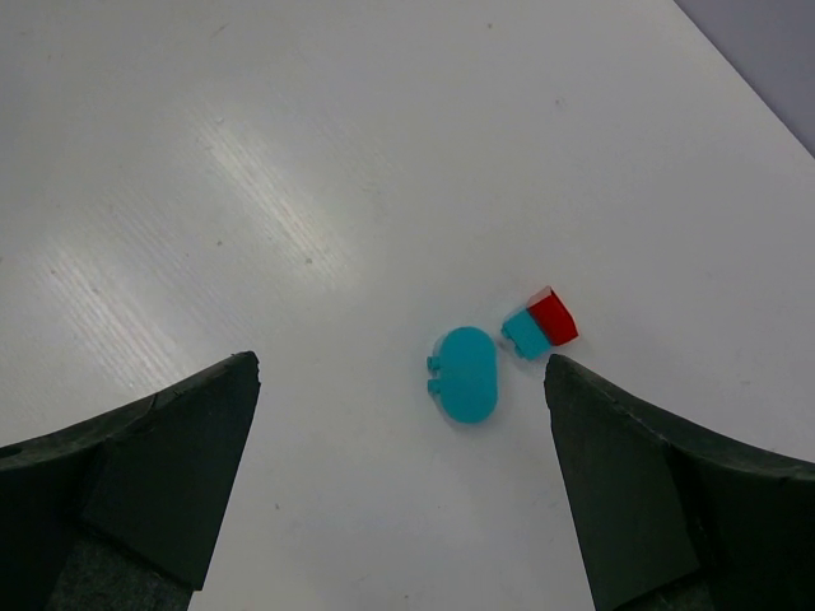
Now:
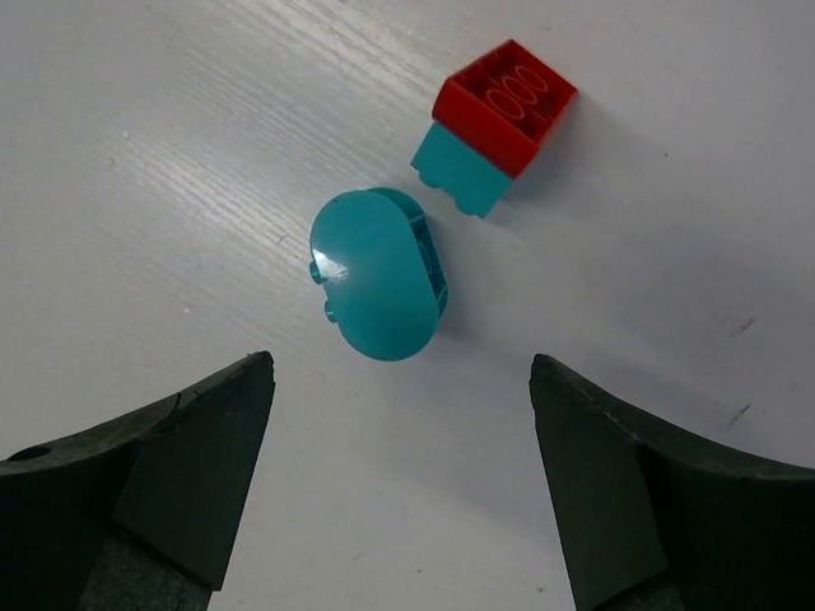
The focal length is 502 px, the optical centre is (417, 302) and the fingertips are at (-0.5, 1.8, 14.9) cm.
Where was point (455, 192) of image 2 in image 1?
[520, 345]
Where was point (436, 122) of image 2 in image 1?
[525, 309]
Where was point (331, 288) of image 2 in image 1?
[443, 372]
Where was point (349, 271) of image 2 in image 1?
[457, 366]
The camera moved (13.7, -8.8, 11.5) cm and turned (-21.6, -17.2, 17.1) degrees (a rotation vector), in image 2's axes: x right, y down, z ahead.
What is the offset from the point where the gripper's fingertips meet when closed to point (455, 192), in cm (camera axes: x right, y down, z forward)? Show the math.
In image 1: (520, 345)
Lens distortion: small
Without the rotation = (520, 345) rotated by (21.6, 17.2, -17.1) degrees = (682, 81)
Disparity in x = 682 - 455 = 227 px
Pixels from centre = 682 - 417 = 265 px
Depth = (focal length · move right - pixels from centre · move ahead) / disparity = (502 · 13.7 - 265 · 11.5) / 227 = (6877.4 - 3047.5) / 227 = 3829.9 / 227 = 16.9 cm
Right of the camera = (x - centre x) · depth / focal length = (455 - 417) · 16.9 / 502 = 1.3 cm
Down from the camera = (y - centre y) · depth / focal length = (192 - 302) · 16.9 / 502 = -3.7 cm
From the fingertips = (right, down, depth) - fingertips = (1.3, -3.7, 16.9) - (-0.5, 1.8, 14.9) = (1.8, -5.5, 2.0) cm
Is that point where the fingertips would close? no
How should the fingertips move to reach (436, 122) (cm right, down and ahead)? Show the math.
In image 1: (525, 309)
Lens distortion: small
Without the rotation = (525, 309) rotated by (21.6, 17.2, -17.1) degrees = (681, 34)
Disparity in x = 681 - 436 = 245 px
Pixels from centre = 681 - 417 = 264 px
Depth = (focal length · move right - pixels from centre · move ahead) / disparity = (502 · 13.7 - 264 · 11.5) / 245 = (6877.4 - 3036) / 245 = 3841.4 / 245 = 15.7 cm
Right of the camera = (x - centre x) · depth / focal length = (436 - 417) · 15.7 / 502 = 0.6 cm
Down from the camera = (y - centre y) · depth / focal length = (122 - 302) · 15.7 / 502 = -5.6 cm
From the fingertips = (right, down, depth) - fingertips = (0.6, -5.6, 15.7) - (-0.5, 1.8, 14.9) = (1.1, -7.4, 0.8) cm
Is that point where the fingertips would close? no
